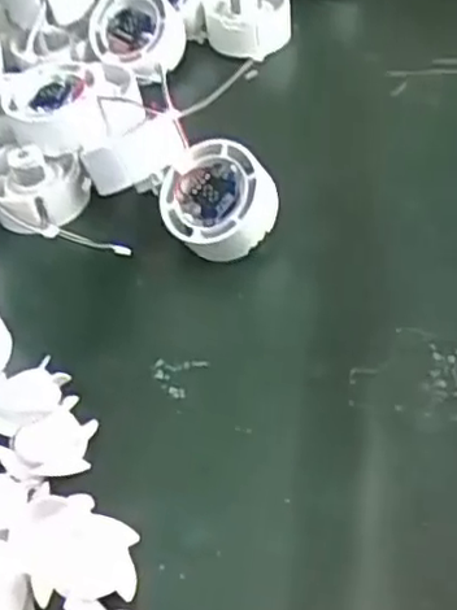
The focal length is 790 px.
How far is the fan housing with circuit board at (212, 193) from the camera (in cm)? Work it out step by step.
Endpoints: (176, 161), (263, 240)
True size ≈ 6.0 cm
Apparent size = √((263 - 176)² + (240 - 161)²) = 118 px
Distance = focal length · true size / apparent size = 790 · 6.0 / 118 = 40.2 cm
